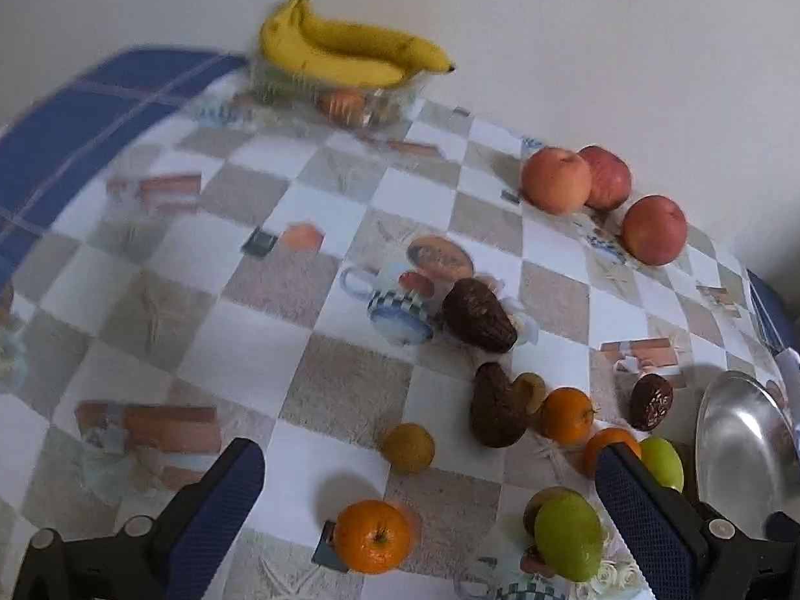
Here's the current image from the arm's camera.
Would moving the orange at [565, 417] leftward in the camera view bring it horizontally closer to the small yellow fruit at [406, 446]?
yes

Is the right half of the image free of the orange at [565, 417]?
no

